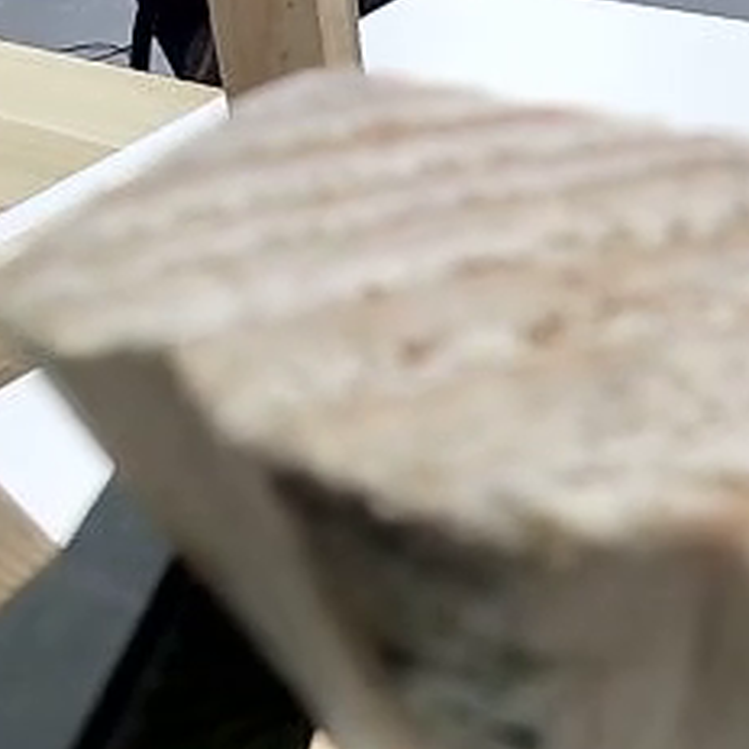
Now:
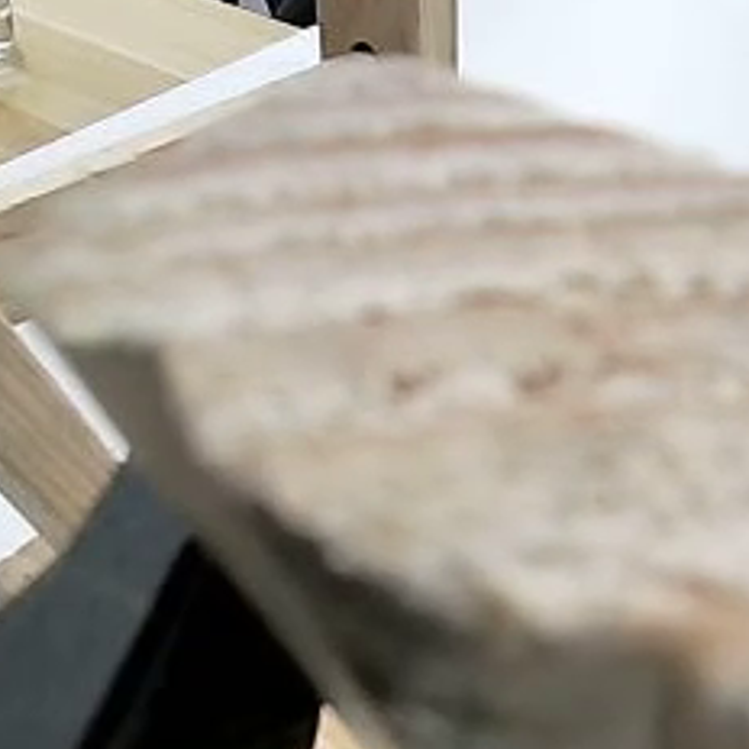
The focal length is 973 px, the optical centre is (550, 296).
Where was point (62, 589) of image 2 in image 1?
on the gripper
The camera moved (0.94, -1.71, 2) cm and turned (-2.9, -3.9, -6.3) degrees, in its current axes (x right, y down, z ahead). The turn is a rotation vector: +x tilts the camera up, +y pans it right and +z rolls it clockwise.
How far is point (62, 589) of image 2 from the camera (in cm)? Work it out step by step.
Match in image 1: it moves with the camera, so can't triangulate
Estimated depth ~ 6.2 cm
